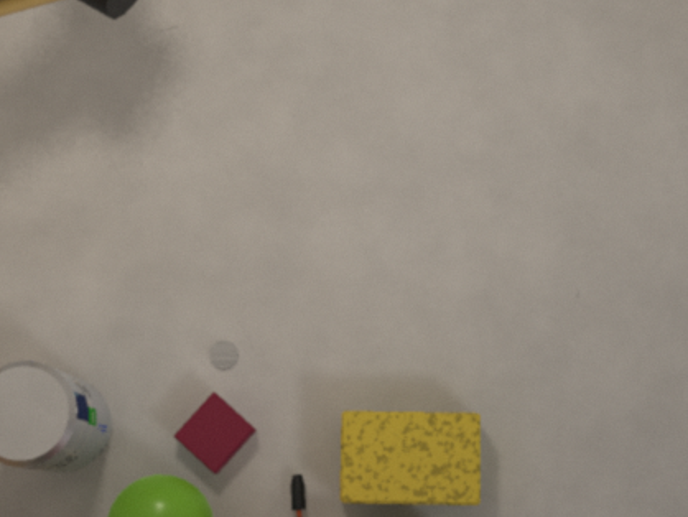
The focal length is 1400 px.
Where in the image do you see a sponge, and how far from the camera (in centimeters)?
[410,458], 94.3 centimeters

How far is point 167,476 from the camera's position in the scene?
0.938 meters

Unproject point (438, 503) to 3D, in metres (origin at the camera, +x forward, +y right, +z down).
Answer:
(0.938, 0.063, 0.164)

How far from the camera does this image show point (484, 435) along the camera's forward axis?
980 mm

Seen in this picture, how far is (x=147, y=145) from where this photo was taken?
1.024m

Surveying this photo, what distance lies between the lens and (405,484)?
3.084ft

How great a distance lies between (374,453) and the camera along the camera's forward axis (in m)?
0.944

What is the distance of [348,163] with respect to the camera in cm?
101.7

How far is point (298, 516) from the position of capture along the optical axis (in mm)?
967

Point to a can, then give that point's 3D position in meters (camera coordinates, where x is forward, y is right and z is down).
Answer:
(40, 419), at (0.868, -0.188, 0.099)

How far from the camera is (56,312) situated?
1.004m

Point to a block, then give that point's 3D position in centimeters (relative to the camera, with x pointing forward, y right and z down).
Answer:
[214, 433], at (96.4, -8.9, 12.0)

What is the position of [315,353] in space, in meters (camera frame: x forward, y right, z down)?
(0.993, -0.020, 0.067)
